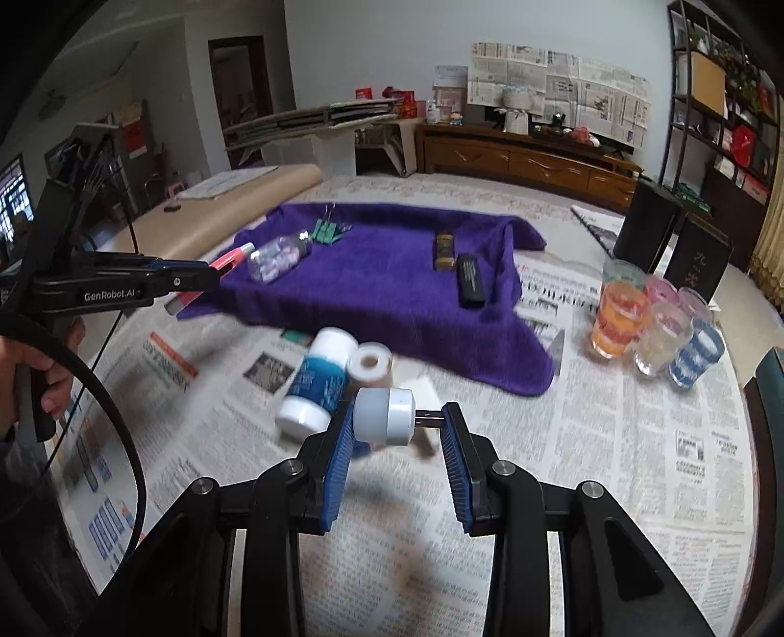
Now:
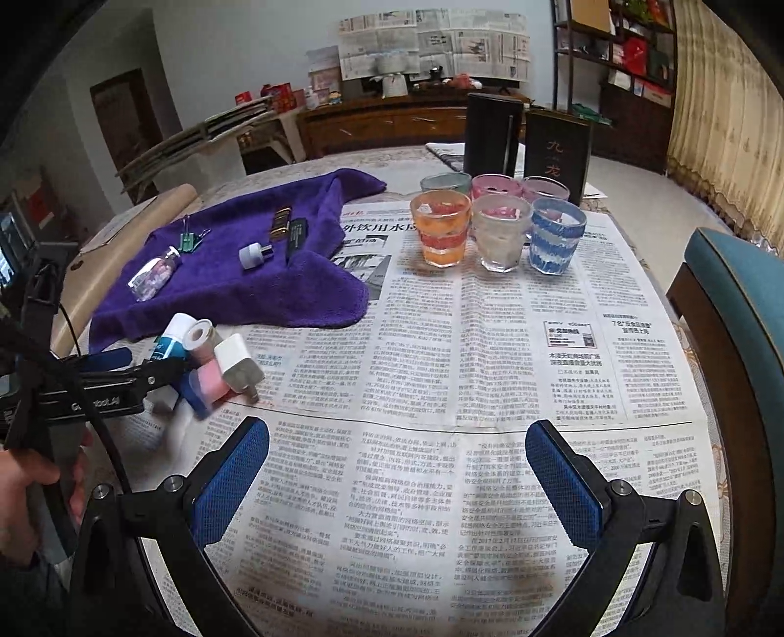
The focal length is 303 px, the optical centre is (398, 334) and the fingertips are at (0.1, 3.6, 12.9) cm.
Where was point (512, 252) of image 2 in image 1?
[666, 361]
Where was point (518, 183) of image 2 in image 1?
[676, 293]
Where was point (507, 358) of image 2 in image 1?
[650, 459]
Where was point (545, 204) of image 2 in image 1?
[697, 324]
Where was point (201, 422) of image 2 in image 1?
[356, 462]
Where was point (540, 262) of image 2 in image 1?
[679, 375]
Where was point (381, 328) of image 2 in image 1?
[563, 408]
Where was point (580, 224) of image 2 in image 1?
[718, 350]
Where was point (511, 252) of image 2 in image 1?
[666, 361]
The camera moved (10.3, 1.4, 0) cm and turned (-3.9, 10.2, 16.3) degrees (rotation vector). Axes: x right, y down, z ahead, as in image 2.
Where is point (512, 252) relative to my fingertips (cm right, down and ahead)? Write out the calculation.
Match in image 1: (666, 361)
Lens distortion: too large to triangulate
Estimated depth ≈ 21.9 cm
Right of the camera ≈ 9.0 cm
Down from the camera ≈ -6.5 cm
From the fingertips = (right, down, depth) − fingertips = (9.0, -6.5, 21.9) − (0.1, 3.6, 12.9) = (8.9, -10.1, 9.0) cm
Would closing now pinch that exact spot? no
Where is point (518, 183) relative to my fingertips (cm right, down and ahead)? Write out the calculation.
Match in image 1: (676, 293)
Lens distortion: too large to triangulate
Estimated depth ≈ 24.0 cm
Right of the camera ≈ 11.2 cm
Down from the camera ≈ -14.1 cm
From the fingertips = (right, down, depth) − fingertips = (11.2, -14.1, 24.0) − (0.1, 3.6, 12.9) = (11.1, -17.7, 11.1) cm
Would closing now pinch that exact spot? no
